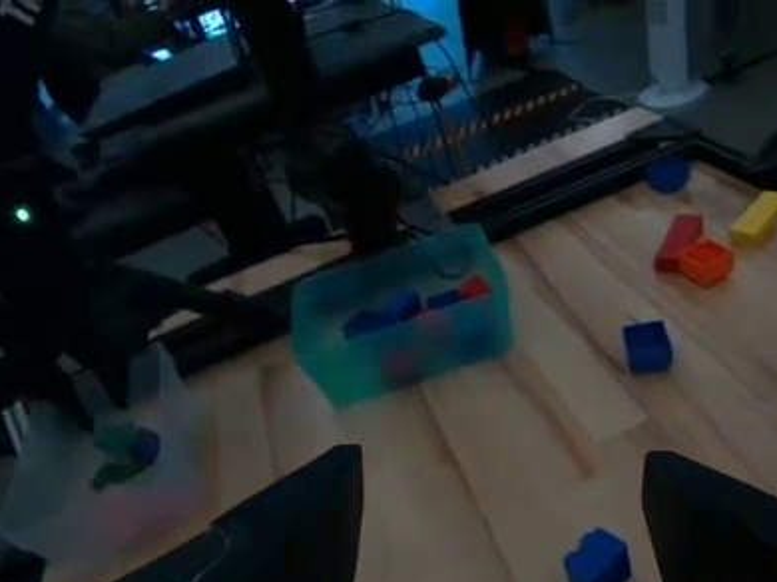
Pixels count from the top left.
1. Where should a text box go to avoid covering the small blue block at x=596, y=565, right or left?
left
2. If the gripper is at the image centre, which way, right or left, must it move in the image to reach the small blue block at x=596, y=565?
right
